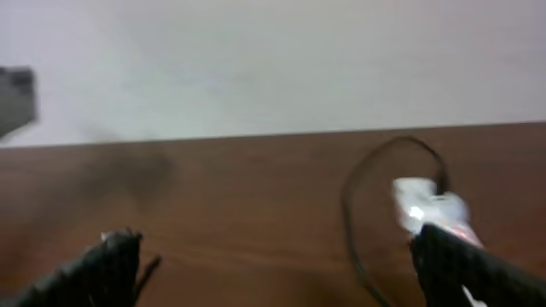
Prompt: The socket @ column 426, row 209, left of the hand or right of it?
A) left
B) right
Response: B)

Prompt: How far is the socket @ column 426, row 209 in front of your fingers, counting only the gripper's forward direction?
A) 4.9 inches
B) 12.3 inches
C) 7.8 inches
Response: C)

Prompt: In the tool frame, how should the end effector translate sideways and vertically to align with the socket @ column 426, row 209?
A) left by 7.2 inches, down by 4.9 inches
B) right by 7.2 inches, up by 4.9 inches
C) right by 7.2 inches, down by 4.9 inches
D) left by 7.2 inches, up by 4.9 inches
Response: C)

